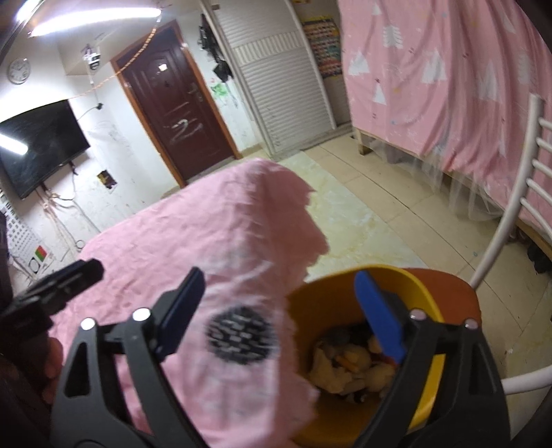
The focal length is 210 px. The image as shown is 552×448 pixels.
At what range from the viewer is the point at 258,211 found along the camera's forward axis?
257 millimetres

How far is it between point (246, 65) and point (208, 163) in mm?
1373

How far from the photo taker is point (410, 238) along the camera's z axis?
0.947 metres

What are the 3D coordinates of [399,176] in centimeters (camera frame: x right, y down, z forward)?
(84.7, -29.2, 131.4)

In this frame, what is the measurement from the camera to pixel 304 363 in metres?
0.308

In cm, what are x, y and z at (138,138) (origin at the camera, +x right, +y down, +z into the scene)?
(-171.6, -95.9, 202.6)

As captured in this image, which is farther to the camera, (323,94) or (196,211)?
(323,94)

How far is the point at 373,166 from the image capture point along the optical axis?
1.504 m

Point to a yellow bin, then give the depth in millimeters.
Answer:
(327, 301), 291 millimeters

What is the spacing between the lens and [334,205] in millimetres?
1341

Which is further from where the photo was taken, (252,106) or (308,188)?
(252,106)

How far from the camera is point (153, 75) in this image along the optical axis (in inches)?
67.95

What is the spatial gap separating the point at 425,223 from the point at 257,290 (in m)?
1.137

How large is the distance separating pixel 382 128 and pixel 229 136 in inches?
69.94

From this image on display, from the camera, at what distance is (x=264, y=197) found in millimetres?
298

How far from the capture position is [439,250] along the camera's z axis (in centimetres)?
81.8

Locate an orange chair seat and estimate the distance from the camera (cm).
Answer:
(447,290), 34.4 cm

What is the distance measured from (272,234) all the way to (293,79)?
6.316 feet

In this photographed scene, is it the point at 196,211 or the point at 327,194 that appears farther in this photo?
the point at 327,194
